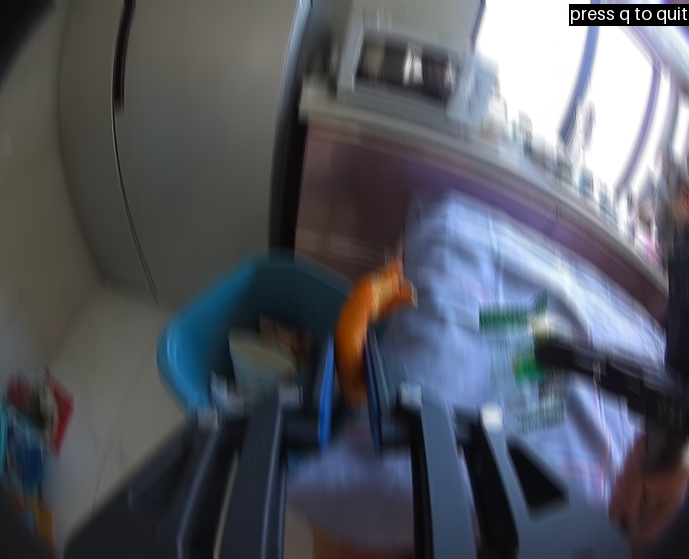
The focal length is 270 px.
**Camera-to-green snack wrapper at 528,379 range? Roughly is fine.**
~12 cm

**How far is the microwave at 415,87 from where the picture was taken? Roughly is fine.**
~59 cm

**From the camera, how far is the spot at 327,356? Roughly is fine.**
~11 cm

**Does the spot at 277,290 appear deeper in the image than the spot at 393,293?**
yes

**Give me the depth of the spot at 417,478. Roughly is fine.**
~5 cm

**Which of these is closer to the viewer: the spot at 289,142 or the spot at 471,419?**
the spot at 471,419

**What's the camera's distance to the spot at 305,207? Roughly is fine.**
~68 cm

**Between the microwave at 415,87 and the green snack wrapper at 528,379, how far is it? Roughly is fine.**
~77 cm

